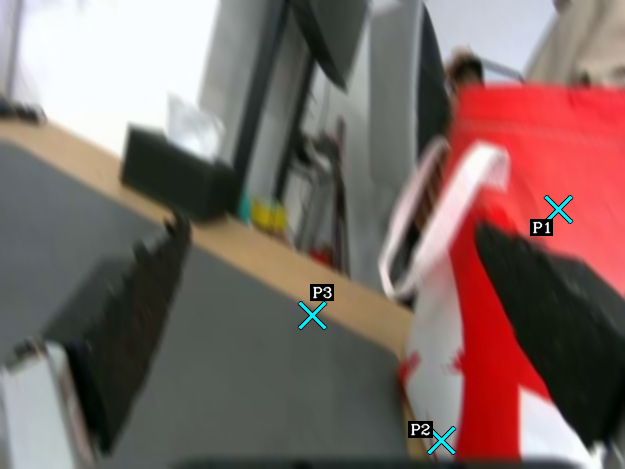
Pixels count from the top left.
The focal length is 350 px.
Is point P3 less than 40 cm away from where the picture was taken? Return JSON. {"estimate": false}
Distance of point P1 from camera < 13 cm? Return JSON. {"estimate": false}
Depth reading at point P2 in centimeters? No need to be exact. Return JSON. {"estimate_cm": 30}
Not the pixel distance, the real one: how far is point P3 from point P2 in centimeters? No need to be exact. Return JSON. {"estimate_cm": 28}
